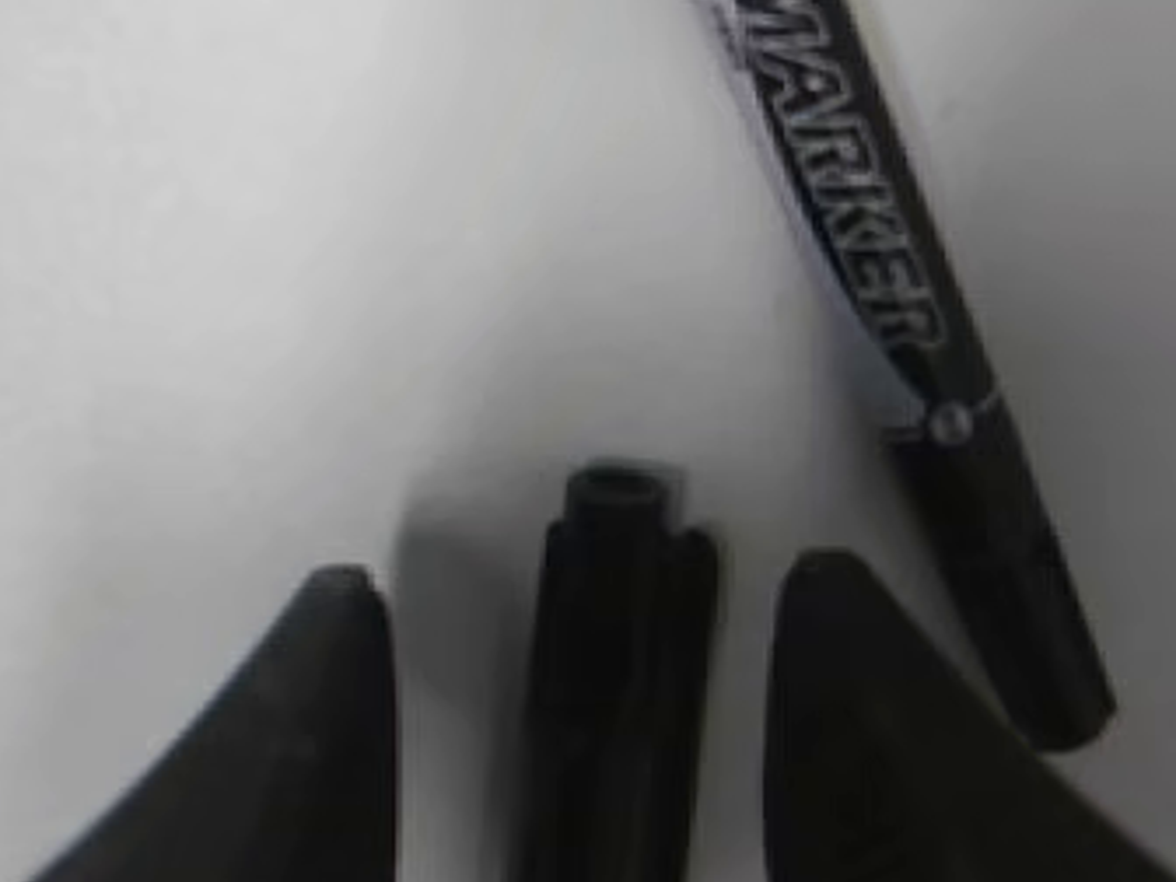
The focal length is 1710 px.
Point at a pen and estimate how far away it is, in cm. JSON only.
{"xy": [631, 589], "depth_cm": 12.5}
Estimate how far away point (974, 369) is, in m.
0.12
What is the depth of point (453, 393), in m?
0.13
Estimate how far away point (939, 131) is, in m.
0.12
